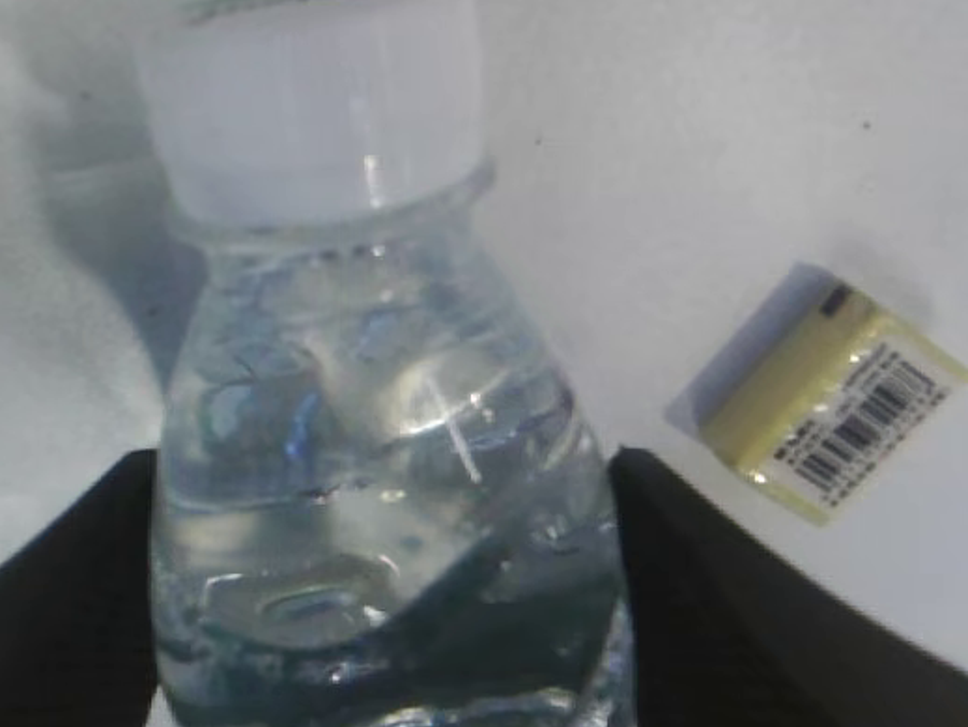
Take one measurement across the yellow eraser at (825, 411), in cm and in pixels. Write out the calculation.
Actual size ≈ 3.1 cm
Opposite edges: (755, 485), (907, 325)
Size in the image = √((907 − 755)² + (485 − 325)²) = 221 px
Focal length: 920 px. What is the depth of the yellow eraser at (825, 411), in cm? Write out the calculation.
Depth = focal length × actual size ÷ size in the image = 920 × 3.1 ÷ 221 = 12.9 cm
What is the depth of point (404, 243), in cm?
12.2
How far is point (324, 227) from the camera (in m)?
0.118
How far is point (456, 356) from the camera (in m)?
0.122
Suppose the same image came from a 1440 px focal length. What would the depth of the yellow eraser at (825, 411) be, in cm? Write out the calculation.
Depth = focal length × actual size ÷ size in the image = 1440 × 3.1 ÷ 221 = 20.2 cm
